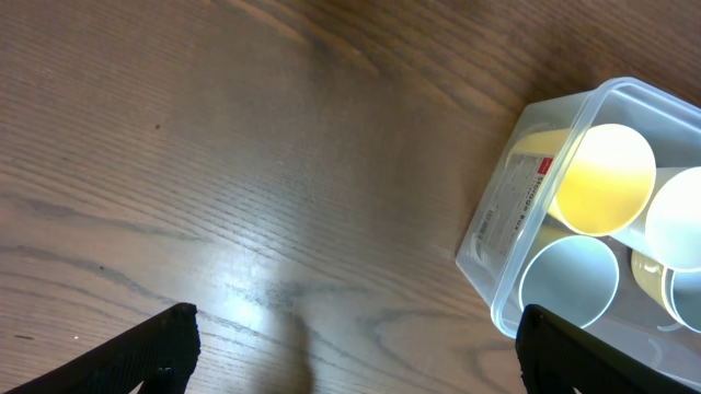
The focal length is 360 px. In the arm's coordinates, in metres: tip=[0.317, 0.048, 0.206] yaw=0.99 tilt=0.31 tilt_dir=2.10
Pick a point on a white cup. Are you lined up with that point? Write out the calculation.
White cup: at (663, 234)
Going straight down, the gripper lands at: (316, 192)
Error right in the image ≈ 0.242 m
Error up in the image ≈ -0.019 m
Image right, in the arm's axes = (cos(yaw), sin(yaw)) = (cos(0.99), sin(0.99)) = (0.549, 0.836)
Image up, in the arm's axes = (-sin(yaw), cos(yaw)) = (-0.836, 0.549)
Move = error right * image right + error up * image up = 0.242 * (0.549, 0.836) + (-0.019) * (-0.836, 0.549) = (0.149, 0.192) m
Goal = tip + move = (0.317, 0.048) + (0.149, 0.192) = (0.466, 0.240) m
Length of the move = sqrt(0.149^2 + 0.192^2) = 0.243 m
Lined up (within 0.02 m)? 0.243 >= 0.02, so no
